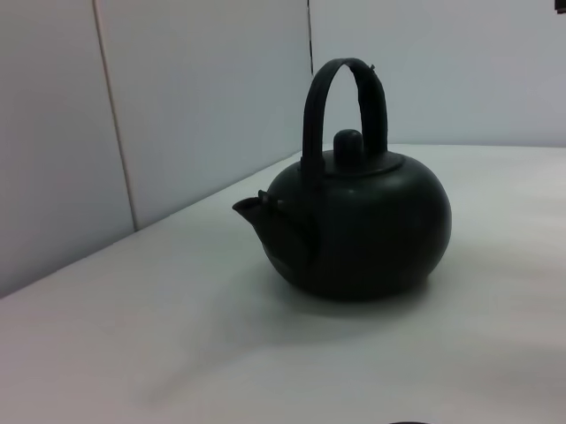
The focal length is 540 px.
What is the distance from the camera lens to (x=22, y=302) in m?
0.410

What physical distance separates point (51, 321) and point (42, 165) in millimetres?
139

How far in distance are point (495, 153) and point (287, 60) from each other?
0.309m

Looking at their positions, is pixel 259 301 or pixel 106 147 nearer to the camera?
pixel 259 301

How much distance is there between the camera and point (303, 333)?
332 mm

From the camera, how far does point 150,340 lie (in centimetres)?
34.2

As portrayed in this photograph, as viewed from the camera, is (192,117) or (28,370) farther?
(192,117)

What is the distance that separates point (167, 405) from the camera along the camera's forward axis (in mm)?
280

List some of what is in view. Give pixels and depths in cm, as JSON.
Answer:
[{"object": "teapot", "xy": [358, 225], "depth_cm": 33.1}]

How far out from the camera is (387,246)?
0.336 metres

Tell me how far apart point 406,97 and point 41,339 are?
60.3 cm

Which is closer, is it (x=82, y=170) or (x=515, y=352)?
(x=515, y=352)

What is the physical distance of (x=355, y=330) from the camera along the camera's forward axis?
330 mm

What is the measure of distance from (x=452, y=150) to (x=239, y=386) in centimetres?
55.0

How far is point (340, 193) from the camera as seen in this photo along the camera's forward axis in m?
0.336

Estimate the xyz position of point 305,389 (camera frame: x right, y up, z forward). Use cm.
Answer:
(1.5, -9.1, 28.1)

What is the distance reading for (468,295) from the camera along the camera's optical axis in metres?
0.358

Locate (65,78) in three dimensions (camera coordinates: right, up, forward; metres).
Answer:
(-0.177, 0.114, 0.456)
